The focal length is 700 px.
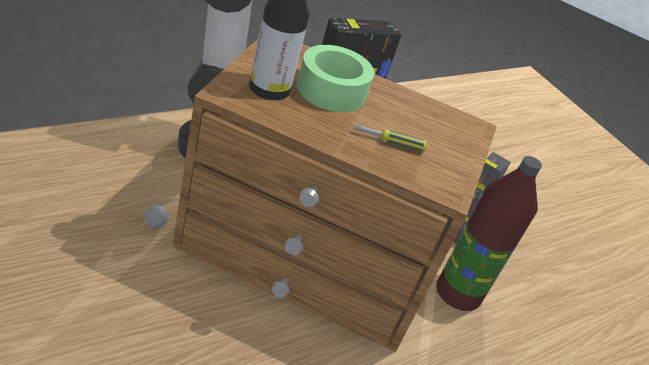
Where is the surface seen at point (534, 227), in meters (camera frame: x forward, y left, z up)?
(1.458, -0.441, -0.095)

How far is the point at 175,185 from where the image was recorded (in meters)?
1.292

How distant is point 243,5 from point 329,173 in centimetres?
35.5

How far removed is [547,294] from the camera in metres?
1.315

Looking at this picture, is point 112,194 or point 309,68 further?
point 112,194

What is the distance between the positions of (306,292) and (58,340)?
0.372m

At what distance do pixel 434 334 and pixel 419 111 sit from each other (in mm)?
379

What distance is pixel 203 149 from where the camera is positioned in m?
1.015

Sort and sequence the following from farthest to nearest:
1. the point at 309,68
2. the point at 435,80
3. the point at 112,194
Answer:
the point at 435,80
the point at 112,194
the point at 309,68

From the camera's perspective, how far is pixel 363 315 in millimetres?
1087

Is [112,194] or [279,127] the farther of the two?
[112,194]

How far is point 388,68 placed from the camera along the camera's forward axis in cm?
157.2

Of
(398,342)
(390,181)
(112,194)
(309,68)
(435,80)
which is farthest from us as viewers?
(435,80)

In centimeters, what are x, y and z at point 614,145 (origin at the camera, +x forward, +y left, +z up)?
(179.6, -74.9, 9.4)

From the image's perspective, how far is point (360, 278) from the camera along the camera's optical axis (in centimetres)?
104.6

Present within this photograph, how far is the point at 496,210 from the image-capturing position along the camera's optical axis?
1.090 meters

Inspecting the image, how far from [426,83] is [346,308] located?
872 mm

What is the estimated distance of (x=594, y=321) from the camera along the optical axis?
4.236ft

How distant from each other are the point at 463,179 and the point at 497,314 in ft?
1.209

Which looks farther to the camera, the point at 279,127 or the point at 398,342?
the point at 398,342

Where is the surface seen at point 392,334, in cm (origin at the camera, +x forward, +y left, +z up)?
(113.4, -11.2, -24.7)

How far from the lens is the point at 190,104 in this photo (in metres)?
2.674

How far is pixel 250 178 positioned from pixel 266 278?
0.635 ft
